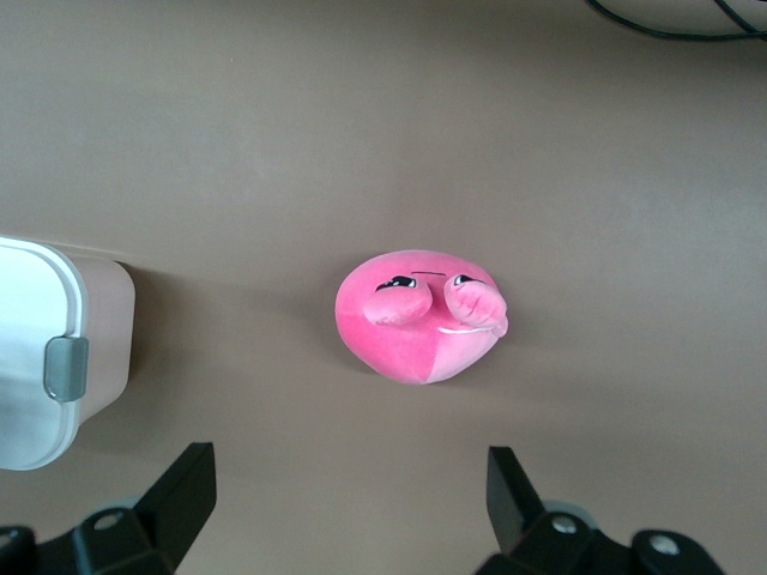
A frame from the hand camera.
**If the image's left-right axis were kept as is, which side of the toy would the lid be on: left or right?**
left

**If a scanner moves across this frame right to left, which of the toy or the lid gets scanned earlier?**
the toy

